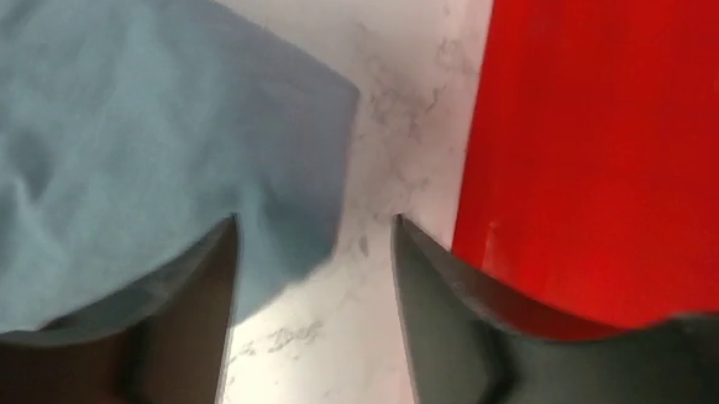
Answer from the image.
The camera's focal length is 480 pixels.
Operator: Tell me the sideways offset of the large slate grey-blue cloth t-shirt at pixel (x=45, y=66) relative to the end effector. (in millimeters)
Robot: Roughly 166 millimeters to the left.
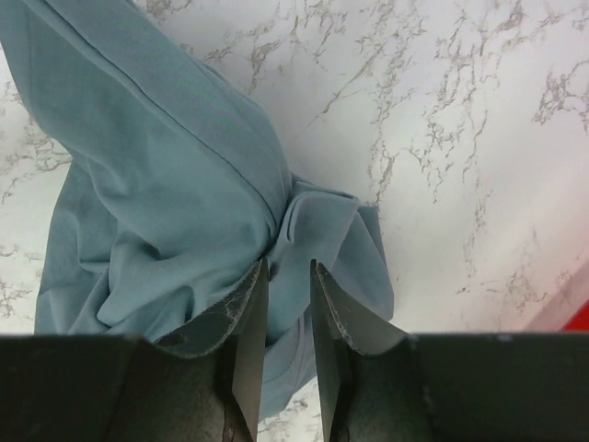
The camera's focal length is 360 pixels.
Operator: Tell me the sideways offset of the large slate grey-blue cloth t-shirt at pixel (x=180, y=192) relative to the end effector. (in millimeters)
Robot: Roughly 67 millimeters to the left.
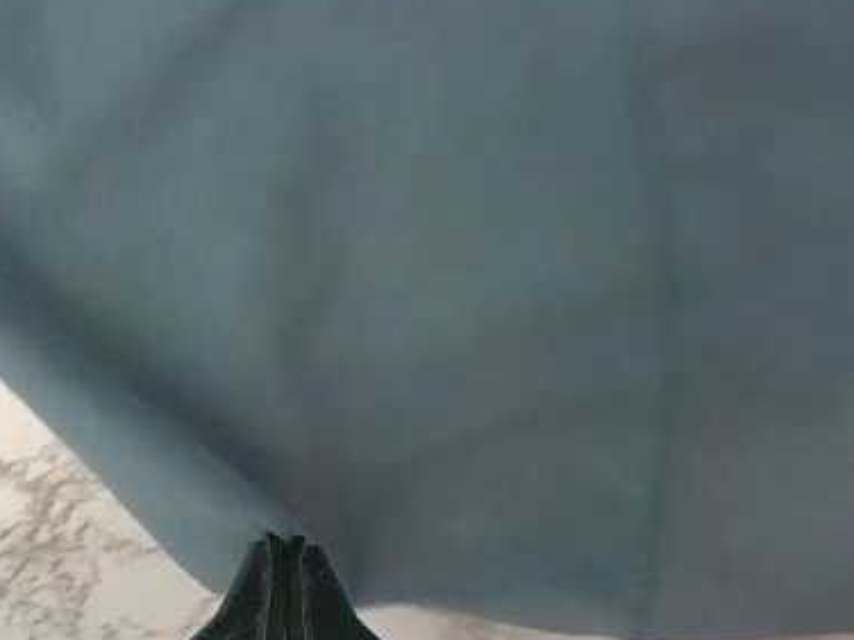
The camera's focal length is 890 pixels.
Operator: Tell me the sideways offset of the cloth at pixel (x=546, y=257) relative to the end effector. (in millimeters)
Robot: Roughly 44 millimeters to the right.
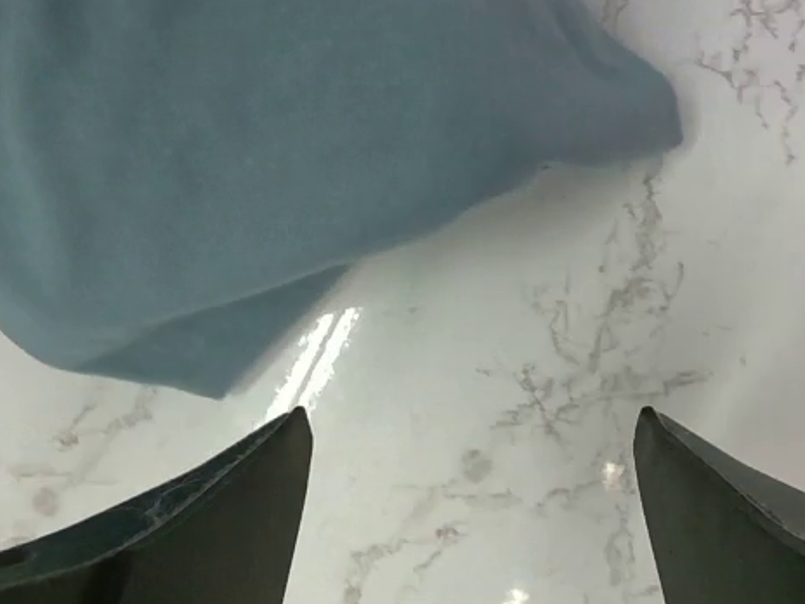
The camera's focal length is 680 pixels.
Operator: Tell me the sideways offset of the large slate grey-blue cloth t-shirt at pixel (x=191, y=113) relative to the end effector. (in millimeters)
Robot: Roughly 83 millimeters to the left.
